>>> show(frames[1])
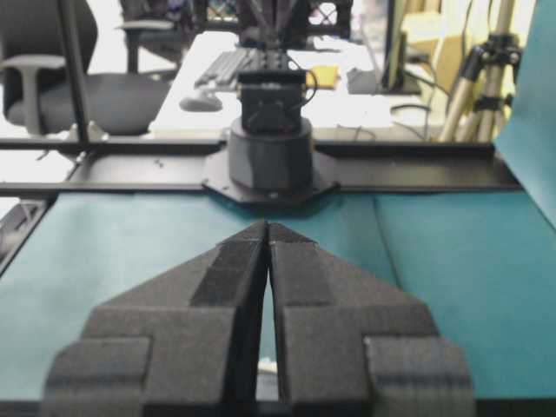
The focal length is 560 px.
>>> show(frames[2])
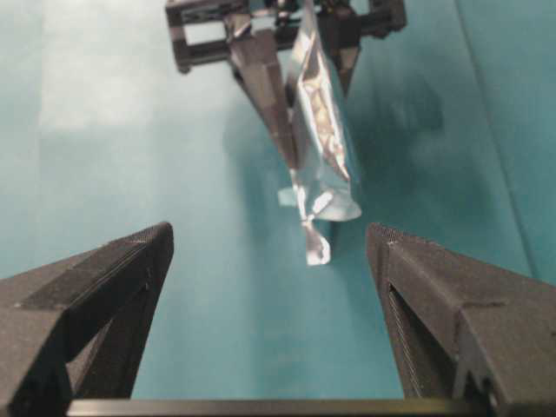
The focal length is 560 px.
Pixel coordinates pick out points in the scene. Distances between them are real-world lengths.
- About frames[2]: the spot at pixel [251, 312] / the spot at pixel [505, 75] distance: 25 centimeters
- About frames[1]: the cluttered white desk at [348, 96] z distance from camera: 131 centimeters
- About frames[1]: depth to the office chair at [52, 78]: 168 centimeters
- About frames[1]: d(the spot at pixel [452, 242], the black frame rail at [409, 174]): 18 centimeters
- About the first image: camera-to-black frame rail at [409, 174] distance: 85 centimeters
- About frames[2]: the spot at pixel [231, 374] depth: 36 centimeters
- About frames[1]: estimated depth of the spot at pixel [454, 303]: 59 centimeters
